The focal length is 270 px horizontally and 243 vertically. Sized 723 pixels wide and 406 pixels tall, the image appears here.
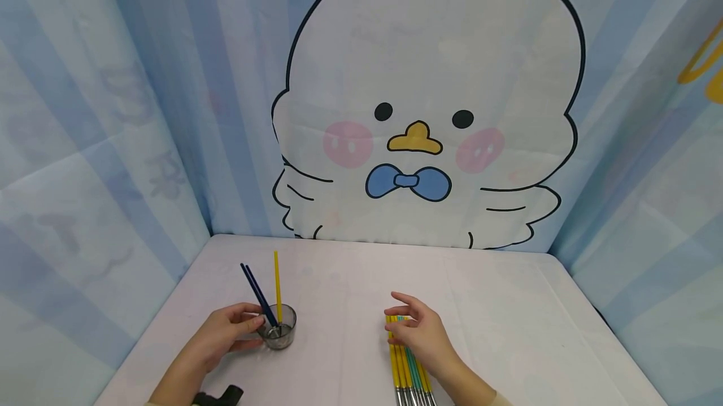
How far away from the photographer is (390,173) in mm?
672

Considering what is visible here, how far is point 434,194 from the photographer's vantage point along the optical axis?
68.3cm

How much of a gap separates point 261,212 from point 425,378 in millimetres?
540

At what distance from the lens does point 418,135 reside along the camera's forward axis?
0.613 meters

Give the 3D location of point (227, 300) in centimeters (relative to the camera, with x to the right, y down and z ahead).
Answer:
(-31.8, 25.5, 66.0)

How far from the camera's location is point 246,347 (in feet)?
1.642

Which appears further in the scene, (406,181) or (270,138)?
(406,181)

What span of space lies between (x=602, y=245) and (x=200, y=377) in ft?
2.839

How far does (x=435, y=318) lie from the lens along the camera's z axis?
0.484 m

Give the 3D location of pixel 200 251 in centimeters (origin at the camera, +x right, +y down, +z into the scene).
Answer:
(-41.2, 13.2, 71.0)

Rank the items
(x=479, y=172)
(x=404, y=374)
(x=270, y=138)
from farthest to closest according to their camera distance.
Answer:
(x=479, y=172) → (x=270, y=138) → (x=404, y=374)

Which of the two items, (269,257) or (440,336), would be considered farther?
(269,257)

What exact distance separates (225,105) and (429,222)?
1.852ft

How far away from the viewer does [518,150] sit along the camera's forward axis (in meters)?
0.622

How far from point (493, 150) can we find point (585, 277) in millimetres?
439

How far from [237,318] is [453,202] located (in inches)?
22.19

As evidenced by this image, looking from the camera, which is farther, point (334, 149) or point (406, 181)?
point (406, 181)

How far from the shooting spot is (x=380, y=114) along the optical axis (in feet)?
1.842

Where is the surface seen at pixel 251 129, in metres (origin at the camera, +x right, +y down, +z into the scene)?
(-0.219, -0.170, 0.554)

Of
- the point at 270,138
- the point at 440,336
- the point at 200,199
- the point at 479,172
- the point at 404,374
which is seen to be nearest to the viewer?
the point at 440,336

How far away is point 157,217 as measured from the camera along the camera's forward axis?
57.2 cm

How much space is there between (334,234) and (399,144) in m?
0.334

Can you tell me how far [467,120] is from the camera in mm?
554
